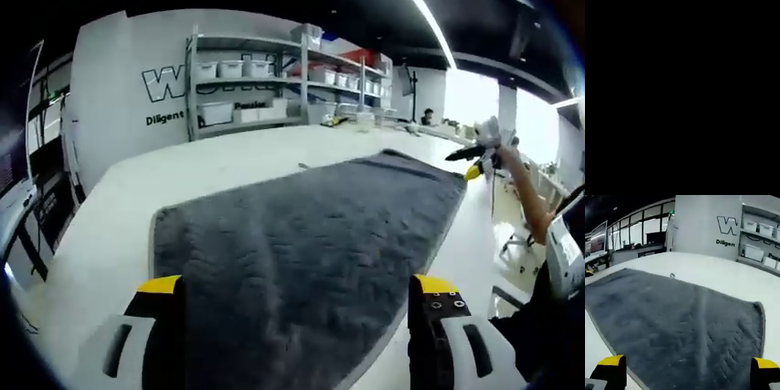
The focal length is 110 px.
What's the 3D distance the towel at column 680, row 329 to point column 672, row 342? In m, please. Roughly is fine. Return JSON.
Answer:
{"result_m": 0.03}
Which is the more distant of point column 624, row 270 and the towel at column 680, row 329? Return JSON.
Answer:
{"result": "point column 624, row 270"}
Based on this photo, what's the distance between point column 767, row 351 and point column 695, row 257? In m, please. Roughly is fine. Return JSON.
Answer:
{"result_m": 0.88}
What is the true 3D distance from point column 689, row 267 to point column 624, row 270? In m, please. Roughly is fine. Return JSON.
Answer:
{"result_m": 0.36}
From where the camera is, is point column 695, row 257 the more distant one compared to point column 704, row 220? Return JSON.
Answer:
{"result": false}
